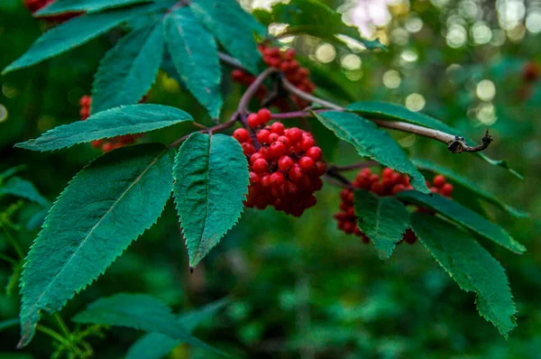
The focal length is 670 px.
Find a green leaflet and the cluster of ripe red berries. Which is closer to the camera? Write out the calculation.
Green leaflet: at (93, 226), depth ≈ 23.3 cm
Cluster of ripe red berries: at (381, 189), depth ≈ 30.6 cm
Comparison: 23.3 < 30.6
Answer: green leaflet
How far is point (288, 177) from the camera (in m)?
0.268
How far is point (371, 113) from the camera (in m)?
0.279
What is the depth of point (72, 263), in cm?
22.5
